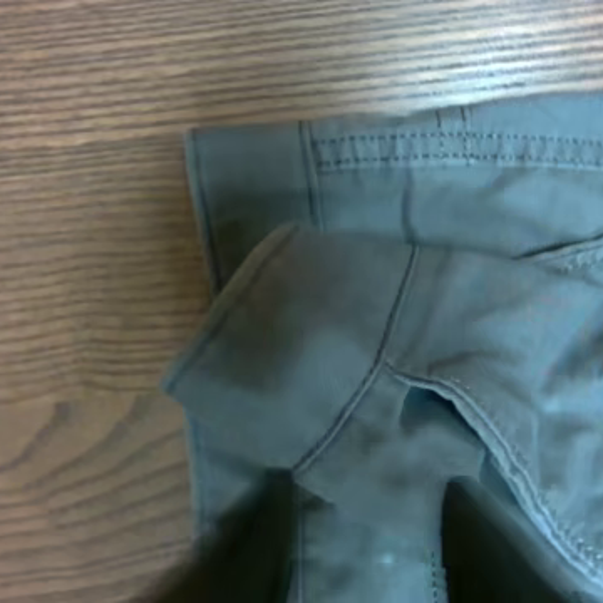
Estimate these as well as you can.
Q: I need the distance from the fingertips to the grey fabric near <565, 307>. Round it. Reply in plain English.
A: Straight-line range from the fingertips to the grey fabric near <565, 307>: 5 inches.
